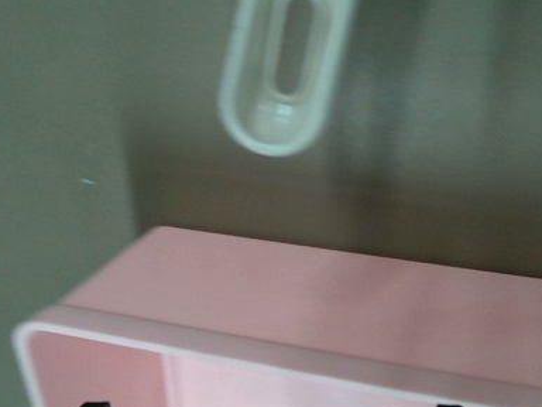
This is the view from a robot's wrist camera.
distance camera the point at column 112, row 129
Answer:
287 mm
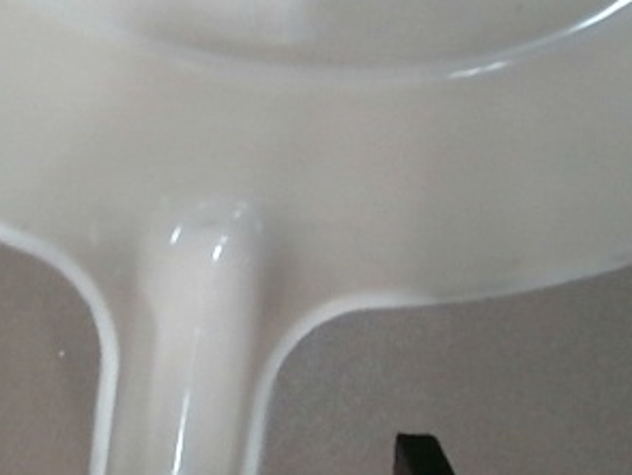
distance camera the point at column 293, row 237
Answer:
145 mm
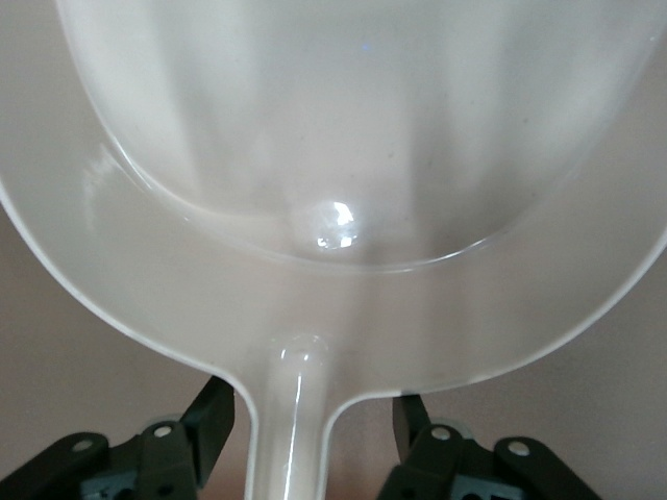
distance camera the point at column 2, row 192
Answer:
113 mm
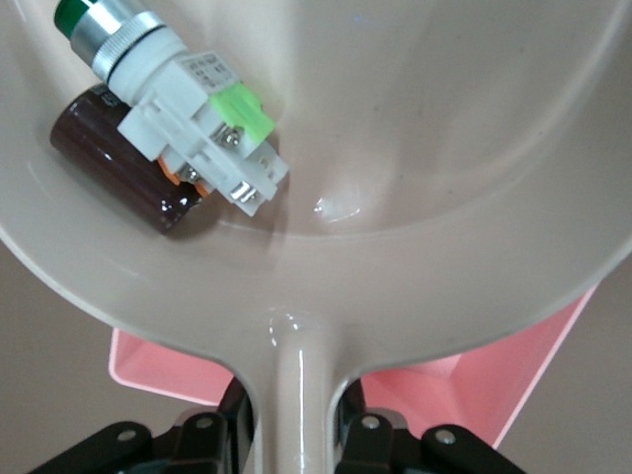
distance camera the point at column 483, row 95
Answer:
150 mm
